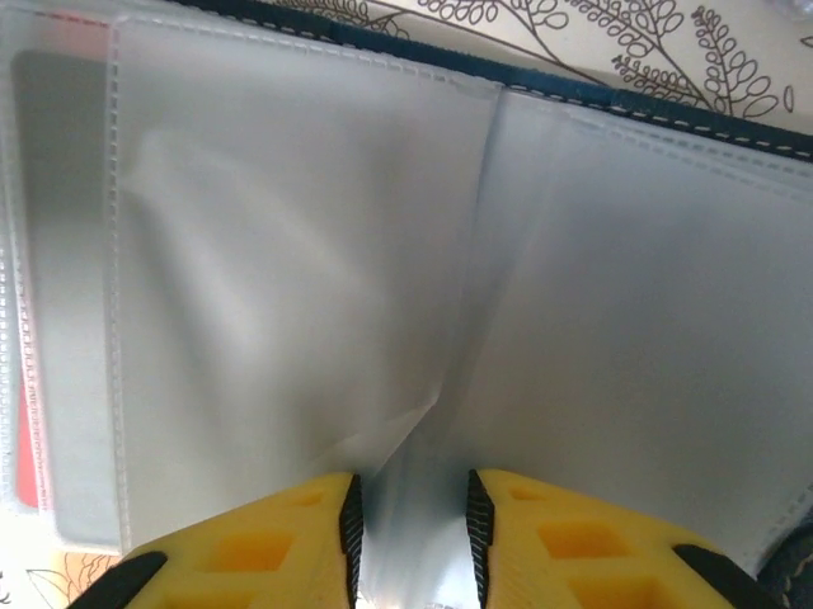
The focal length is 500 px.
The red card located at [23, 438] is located 3.4 in from the end effector's fingertips.
